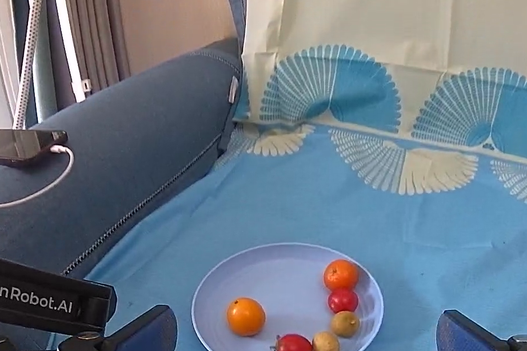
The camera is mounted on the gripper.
the plate depth (from camera) ... 47.6 cm
the small orange at (243,314) depth (from camera) ... 39.6 cm
the small round tan fruit at (326,348) depth (from camera) ... 37.3 cm
the blue cloth at (475,250) depth (from camera) ... 50.5 cm
Euclidean the plate at (282,276)–the small orange at (243,314) ... 9.0 cm
